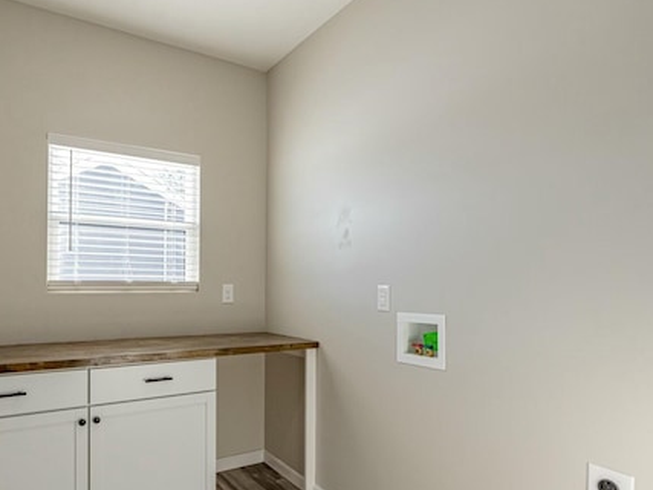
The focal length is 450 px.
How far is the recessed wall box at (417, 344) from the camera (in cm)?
202.1
